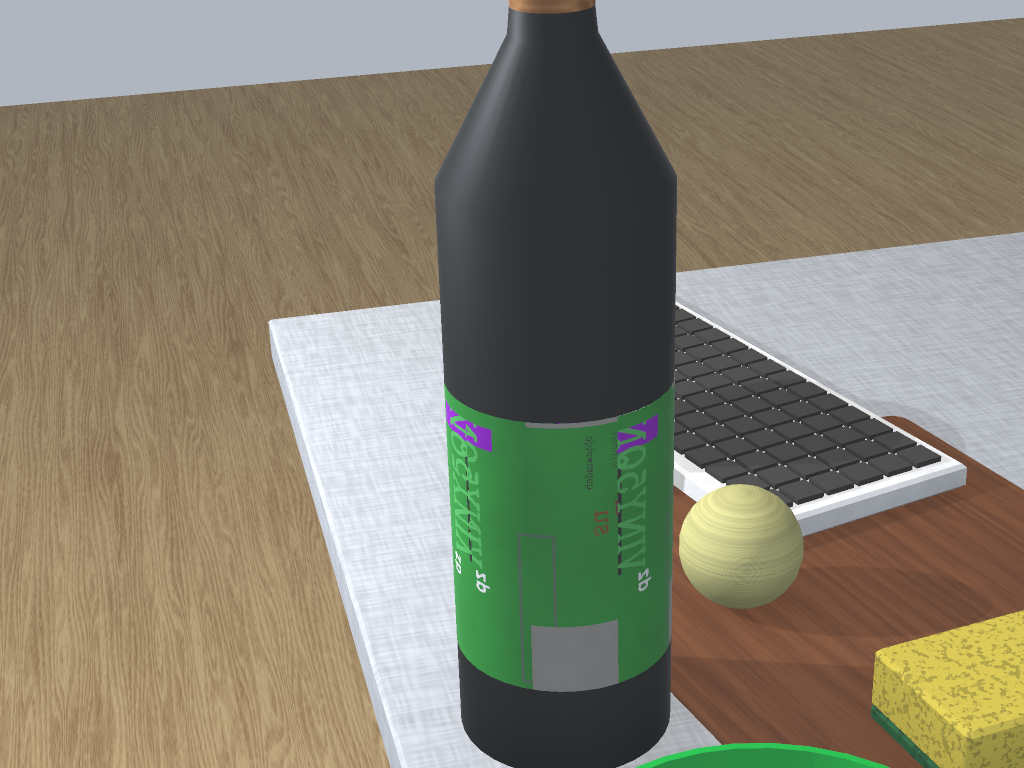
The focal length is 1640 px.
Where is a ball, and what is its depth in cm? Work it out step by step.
Location: (741, 546)
Edges: (697, 502), (784, 590)
Apparent size = √((784 − 697)² + (590 − 502)²) = 124 px
Real size ≈ 5.5 cm
Depth = focal length × real size / apparent size = 1640 × 5.5 / 124 = 72.7 cm
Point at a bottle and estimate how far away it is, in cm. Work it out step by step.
Location: (559, 400)
Edges: (444, 384), (674, 384)
Apparent size = 674 − 444 = 230 px
Real size ≈ 8.5 cm
Depth = focal length × real size / apparent size = 1640 × 8.5 / 230 = 60.6 cm
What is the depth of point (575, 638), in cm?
62.5
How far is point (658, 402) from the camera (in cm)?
60.5
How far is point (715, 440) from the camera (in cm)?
87.9
